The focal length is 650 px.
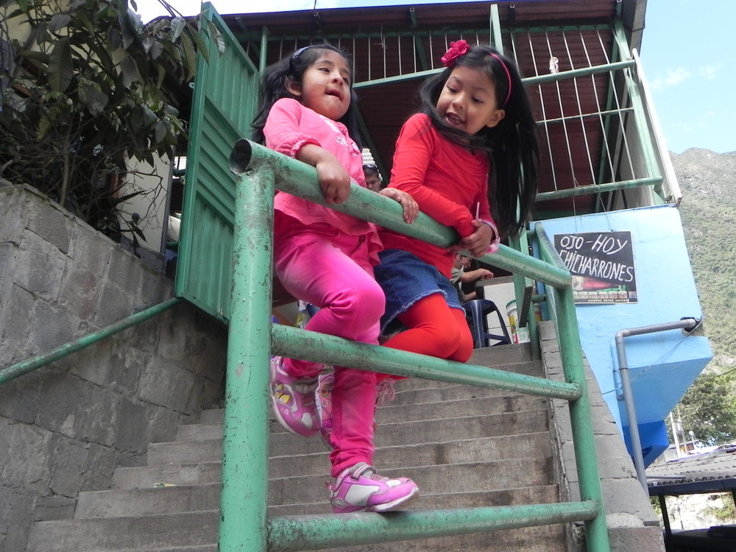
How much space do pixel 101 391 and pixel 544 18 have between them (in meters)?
4.61

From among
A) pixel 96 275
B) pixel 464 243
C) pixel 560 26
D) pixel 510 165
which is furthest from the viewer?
pixel 560 26

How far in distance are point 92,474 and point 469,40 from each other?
454 cm

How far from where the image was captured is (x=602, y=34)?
562cm

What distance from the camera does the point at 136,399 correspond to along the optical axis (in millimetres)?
3643

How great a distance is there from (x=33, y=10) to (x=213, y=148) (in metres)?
1.34

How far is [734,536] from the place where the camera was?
855 cm

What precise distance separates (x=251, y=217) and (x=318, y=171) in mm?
170

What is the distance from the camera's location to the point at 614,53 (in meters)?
5.66

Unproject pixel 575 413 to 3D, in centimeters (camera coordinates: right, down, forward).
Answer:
(55, 36, 173)

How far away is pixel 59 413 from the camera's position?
307cm

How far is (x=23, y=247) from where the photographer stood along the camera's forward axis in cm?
294

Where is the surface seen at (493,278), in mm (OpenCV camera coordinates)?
(1518, 31, 7859)

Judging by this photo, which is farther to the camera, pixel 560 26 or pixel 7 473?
pixel 560 26

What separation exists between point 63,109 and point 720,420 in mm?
34666

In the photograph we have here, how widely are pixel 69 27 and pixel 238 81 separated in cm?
170

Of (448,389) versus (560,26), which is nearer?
(448,389)

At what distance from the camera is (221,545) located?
84 cm

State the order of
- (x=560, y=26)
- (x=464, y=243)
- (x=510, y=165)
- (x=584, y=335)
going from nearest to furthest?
(x=464, y=243) < (x=510, y=165) < (x=584, y=335) < (x=560, y=26)

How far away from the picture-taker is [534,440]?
110 inches

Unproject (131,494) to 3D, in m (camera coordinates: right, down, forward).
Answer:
(-1.13, 1.04, 3.10)

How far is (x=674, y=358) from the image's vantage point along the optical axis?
3.94 meters

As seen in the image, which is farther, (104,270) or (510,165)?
(104,270)
